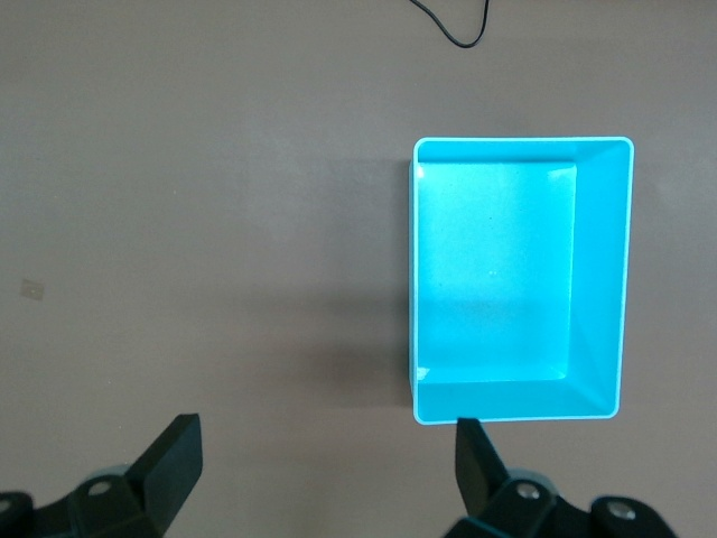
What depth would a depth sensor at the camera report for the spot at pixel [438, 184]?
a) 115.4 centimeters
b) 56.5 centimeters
b
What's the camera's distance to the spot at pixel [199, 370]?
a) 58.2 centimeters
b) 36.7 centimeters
a
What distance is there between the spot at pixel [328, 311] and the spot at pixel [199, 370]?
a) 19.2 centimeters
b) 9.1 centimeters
a
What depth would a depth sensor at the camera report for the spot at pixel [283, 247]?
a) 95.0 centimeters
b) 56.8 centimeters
b
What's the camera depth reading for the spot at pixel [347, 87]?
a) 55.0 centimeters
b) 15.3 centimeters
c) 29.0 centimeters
a
